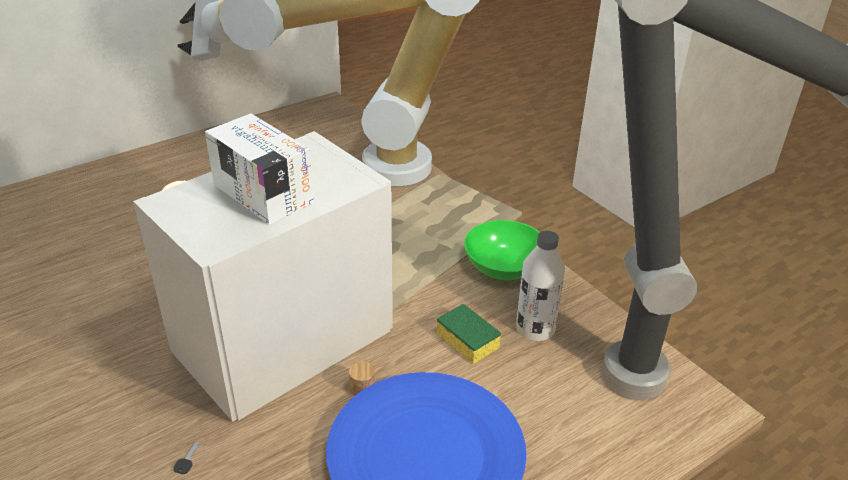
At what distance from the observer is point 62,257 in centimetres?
135.3

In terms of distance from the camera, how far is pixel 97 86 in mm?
1531

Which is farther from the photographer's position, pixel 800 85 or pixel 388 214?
pixel 800 85

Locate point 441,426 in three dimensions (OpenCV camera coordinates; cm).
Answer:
(2.4, 25.3, 107.1)

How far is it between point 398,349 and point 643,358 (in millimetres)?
356

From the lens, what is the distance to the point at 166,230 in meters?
0.965

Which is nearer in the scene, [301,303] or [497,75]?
[301,303]

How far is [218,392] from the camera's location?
1067 millimetres

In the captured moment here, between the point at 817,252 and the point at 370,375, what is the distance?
2.301 metres

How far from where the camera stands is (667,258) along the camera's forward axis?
38.75 inches

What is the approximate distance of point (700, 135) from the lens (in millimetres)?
2778

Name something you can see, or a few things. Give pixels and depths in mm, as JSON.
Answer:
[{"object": "bottle", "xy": [541, 289], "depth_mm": 1149}, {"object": "sponge", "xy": [468, 333], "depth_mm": 1174}]

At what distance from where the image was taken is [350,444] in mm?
1034

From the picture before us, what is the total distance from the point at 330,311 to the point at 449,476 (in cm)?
27.5

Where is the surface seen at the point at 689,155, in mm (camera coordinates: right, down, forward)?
(943, -300, 2804)

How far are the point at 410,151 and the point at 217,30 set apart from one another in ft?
1.377

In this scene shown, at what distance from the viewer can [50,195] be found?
150.2cm

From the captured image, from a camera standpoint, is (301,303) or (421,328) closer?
(301,303)
